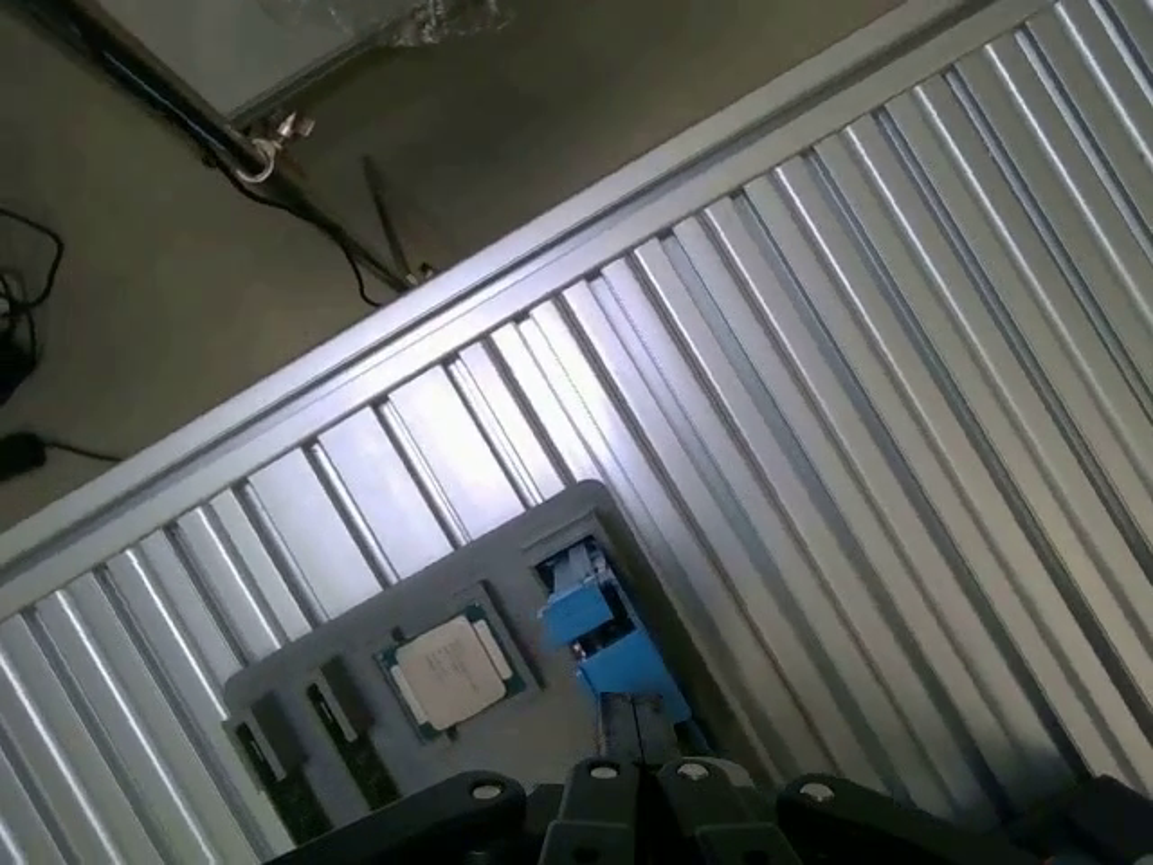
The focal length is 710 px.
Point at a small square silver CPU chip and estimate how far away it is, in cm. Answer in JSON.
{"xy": [453, 671], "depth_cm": 31.4}
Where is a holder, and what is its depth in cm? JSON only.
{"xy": [343, 671], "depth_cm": 32.3}
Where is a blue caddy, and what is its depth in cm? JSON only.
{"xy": [588, 615], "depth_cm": 17.4}
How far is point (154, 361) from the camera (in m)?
1.191
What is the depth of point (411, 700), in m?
0.315
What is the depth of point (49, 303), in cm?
119.7
